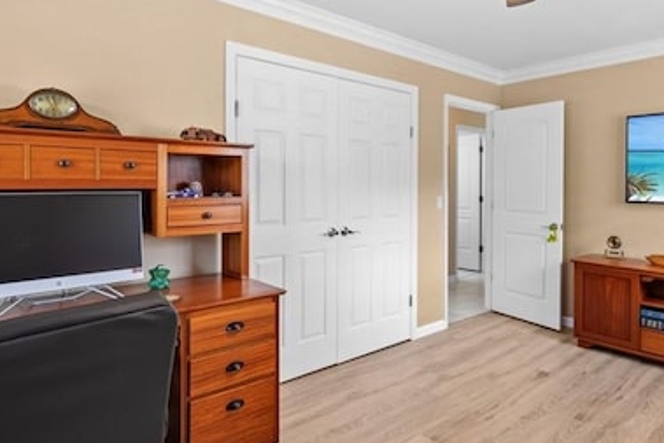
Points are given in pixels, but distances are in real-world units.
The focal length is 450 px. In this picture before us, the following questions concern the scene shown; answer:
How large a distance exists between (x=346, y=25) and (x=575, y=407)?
2.91 m

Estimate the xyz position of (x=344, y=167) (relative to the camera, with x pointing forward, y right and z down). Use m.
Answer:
(3.31, 0.11, -0.41)

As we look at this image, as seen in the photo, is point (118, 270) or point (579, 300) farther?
point (579, 300)

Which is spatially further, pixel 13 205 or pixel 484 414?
pixel 484 414

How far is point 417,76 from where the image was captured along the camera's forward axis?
3687 millimetres

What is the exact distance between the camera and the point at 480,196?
6.13 m

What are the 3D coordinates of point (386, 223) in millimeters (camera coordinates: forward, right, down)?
(3590, 462, 3)

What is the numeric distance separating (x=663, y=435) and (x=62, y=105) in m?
3.34

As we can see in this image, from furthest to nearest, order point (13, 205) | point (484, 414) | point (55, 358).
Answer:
point (484, 414) → point (13, 205) → point (55, 358)

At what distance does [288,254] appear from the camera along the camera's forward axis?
3109 millimetres

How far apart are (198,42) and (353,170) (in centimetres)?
133

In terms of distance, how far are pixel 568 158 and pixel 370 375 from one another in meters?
2.64

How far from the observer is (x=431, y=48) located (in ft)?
12.0

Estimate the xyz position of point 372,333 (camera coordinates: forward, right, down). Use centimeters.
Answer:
(356, 34, 86)

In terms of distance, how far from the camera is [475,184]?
618cm

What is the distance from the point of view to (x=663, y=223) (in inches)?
129

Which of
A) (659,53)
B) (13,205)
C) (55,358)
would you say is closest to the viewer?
(55,358)

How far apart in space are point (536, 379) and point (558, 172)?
1809 mm

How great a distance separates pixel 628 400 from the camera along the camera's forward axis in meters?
2.61

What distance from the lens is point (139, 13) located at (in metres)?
2.46

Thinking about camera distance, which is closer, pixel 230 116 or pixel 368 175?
pixel 230 116

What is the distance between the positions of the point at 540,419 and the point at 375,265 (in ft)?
5.14

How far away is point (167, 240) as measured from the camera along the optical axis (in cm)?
258
